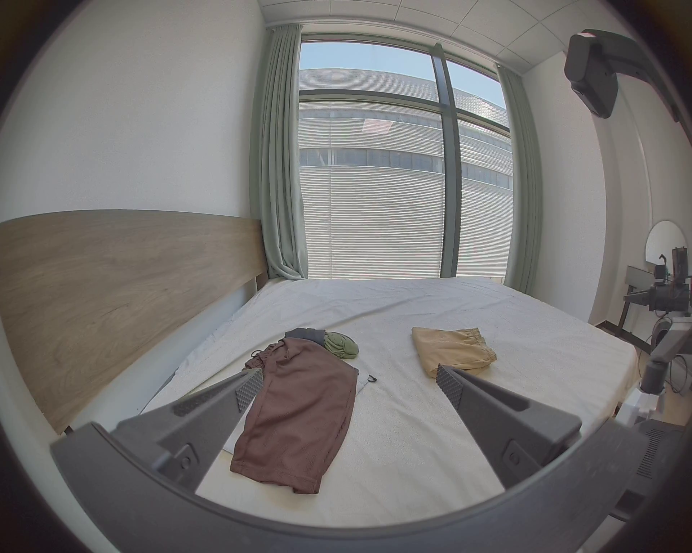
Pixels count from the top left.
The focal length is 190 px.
Question: Depth to the spot at pixel 343,323, please.
Answer: 31 inches

Question: The spot at pixel 498,335 is less than 11 inches from camera, true?
Answer: no

Question: What's the depth of the spot at pixel 426,234 in this frame?
Answer: 64 inches

